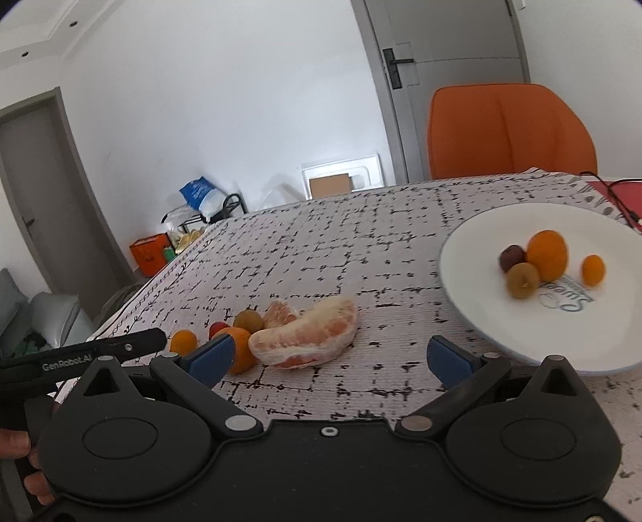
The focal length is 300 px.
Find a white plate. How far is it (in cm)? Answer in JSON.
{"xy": [576, 318], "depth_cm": 16.1}
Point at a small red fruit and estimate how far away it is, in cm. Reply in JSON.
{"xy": [219, 325], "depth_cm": 24.3}
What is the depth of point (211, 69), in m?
1.465
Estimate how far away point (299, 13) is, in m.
1.208
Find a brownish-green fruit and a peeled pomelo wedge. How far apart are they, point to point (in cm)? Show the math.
Brownish-green fruit: at (522, 278), depth ≈ 18.8 cm
Peeled pomelo wedge: at (319, 336), depth ≈ 20.3 cm
Offset across the image ≈ 15.4 cm
Depth offset = 20.3 - 18.8 = 1.5 cm
Straight-line distance = √(offset across the image² + depth offset²) = √(15.4² + 1.5²) = 15.5 cm
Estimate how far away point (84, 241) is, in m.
1.883
